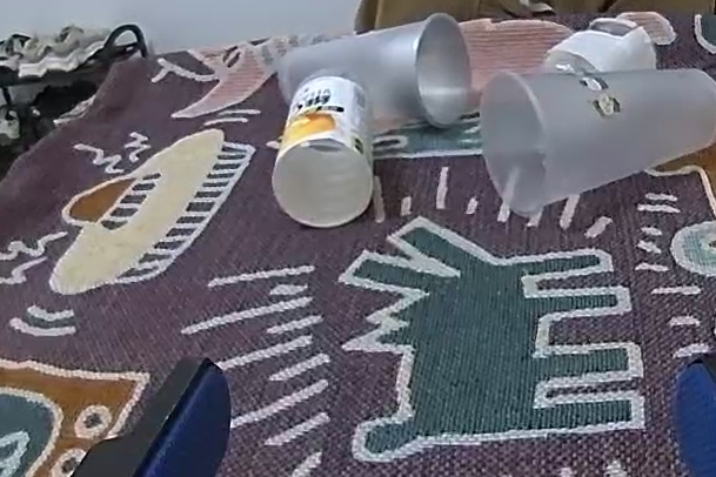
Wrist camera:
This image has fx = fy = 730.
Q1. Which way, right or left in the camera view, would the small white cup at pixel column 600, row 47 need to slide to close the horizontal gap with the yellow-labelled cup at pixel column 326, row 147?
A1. left

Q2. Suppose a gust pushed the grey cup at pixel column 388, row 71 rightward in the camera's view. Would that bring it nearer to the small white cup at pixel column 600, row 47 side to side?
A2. yes

